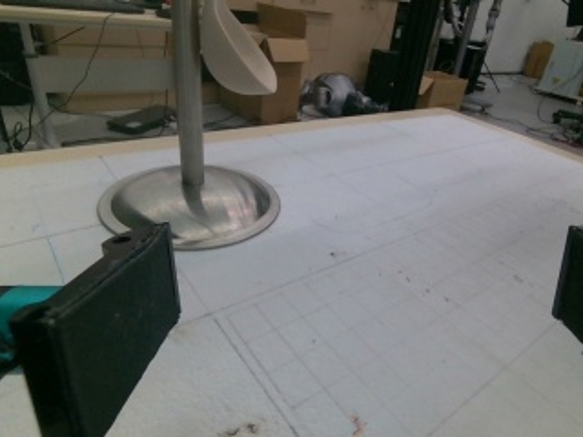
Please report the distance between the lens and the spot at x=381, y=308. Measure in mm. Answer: about 258 mm
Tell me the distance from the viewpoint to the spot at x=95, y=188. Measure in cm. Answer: about 36.5 cm
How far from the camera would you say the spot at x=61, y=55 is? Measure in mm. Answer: about 1922 mm
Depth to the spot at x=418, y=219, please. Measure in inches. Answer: about 14.4 in
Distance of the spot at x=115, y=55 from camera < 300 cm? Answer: yes
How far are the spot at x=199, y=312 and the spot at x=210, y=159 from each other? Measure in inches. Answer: about 9.2 in
